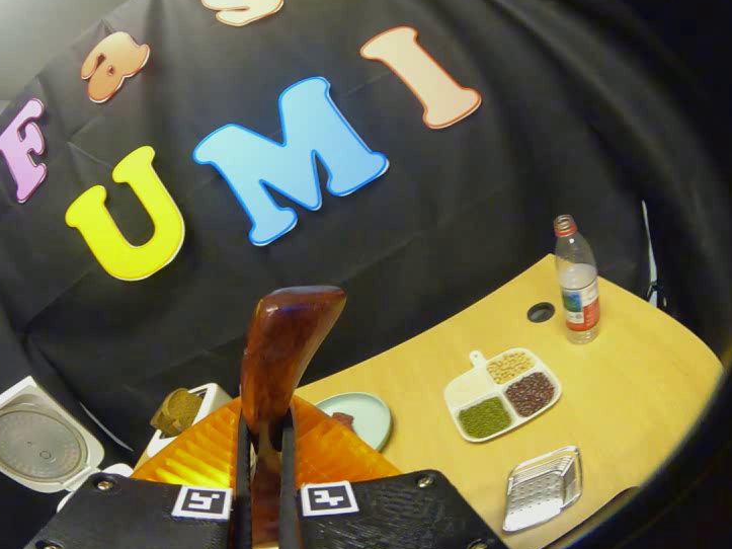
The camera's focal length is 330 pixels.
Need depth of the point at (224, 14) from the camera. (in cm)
51.5 centimetres
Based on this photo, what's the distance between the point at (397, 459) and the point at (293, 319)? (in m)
0.449 metres
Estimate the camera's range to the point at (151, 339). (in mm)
715 millimetres
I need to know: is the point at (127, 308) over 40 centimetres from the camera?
Yes
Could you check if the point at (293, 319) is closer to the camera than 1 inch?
No
